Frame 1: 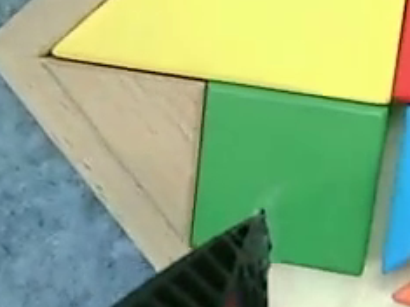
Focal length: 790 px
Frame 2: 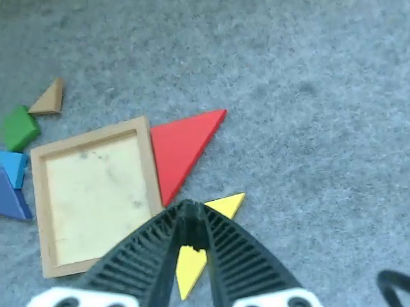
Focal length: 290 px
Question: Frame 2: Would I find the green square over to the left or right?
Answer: left

